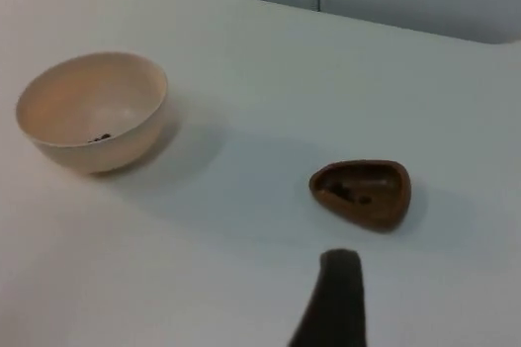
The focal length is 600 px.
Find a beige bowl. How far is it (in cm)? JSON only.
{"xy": [92, 97], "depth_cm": 65.5}
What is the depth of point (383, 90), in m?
0.693
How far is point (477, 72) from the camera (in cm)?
71.3
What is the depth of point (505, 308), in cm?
48.1
